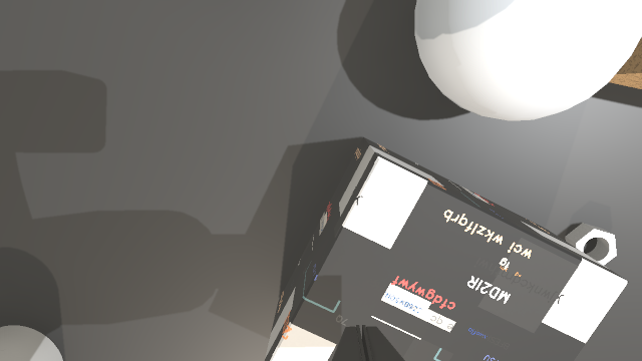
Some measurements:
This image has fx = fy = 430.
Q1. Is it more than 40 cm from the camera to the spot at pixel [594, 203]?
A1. Nope

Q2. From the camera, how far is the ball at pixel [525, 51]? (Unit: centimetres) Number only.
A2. 11

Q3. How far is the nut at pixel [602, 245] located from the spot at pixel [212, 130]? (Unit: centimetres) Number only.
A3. 17

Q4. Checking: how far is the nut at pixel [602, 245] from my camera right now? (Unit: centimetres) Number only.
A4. 18

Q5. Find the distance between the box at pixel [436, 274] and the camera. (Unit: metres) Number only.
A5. 0.14

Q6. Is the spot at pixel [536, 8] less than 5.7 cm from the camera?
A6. Nope

